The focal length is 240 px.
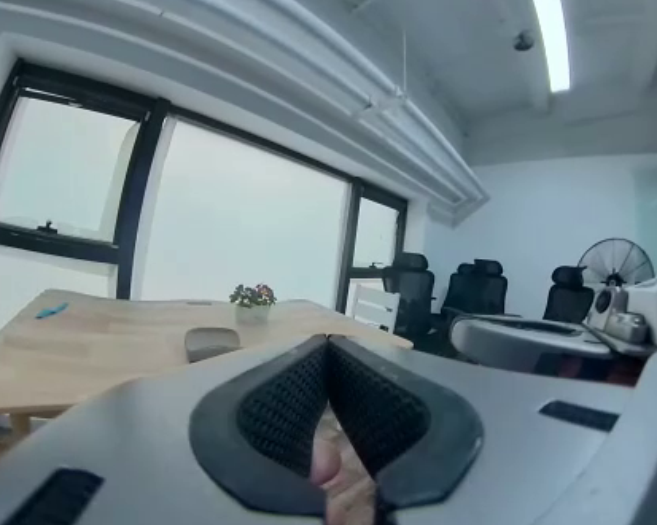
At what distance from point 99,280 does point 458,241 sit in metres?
3.723

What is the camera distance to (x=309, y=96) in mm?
1254

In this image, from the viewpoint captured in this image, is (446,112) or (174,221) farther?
(446,112)

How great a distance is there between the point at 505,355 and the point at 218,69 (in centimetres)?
150.0

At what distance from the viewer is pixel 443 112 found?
99.11 inches

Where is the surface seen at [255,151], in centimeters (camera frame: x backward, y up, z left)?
(-150.9, 76.4, 51.4)

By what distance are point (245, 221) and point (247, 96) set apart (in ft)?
2.648

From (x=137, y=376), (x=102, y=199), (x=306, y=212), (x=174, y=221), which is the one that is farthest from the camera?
(x=306, y=212)

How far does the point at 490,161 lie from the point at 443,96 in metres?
1.128

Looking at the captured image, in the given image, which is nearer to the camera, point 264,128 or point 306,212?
point 264,128

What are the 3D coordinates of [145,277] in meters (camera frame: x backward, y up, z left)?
(-1.202, -0.122, 1.057)

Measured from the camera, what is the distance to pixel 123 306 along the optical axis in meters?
0.781

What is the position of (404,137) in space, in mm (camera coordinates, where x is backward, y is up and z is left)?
(-1599, 921, -585)

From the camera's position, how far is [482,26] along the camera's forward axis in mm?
1337

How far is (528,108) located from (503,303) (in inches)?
103.79

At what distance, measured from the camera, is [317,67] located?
97.7 centimetres

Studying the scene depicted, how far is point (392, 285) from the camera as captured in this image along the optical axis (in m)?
2.134

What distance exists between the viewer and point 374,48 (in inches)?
61.75

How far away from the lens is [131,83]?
804 millimetres

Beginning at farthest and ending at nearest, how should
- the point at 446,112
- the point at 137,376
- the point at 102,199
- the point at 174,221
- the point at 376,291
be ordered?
the point at 446,112 → the point at 376,291 → the point at 174,221 → the point at 102,199 → the point at 137,376

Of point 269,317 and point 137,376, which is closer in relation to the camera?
point 137,376

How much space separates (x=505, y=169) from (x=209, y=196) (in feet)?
11.478

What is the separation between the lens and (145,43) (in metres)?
0.666
